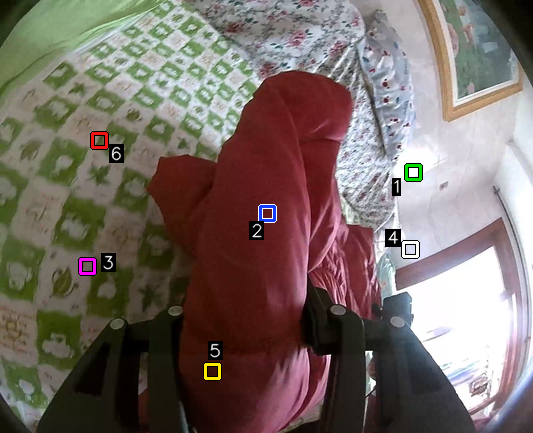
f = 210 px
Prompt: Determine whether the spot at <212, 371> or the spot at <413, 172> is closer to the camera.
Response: The spot at <212, 371>.

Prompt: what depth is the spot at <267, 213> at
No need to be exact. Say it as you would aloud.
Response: Nine centimetres.

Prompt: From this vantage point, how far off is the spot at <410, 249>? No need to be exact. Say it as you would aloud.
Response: One hundred sixty centimetres.

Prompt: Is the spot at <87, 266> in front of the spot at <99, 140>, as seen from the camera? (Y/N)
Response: Y.

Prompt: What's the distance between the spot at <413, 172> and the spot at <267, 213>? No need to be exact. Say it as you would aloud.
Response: One hundred ninety centimetres.

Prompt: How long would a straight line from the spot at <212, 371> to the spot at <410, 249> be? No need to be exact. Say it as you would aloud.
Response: Two hundred twenty centimetres.

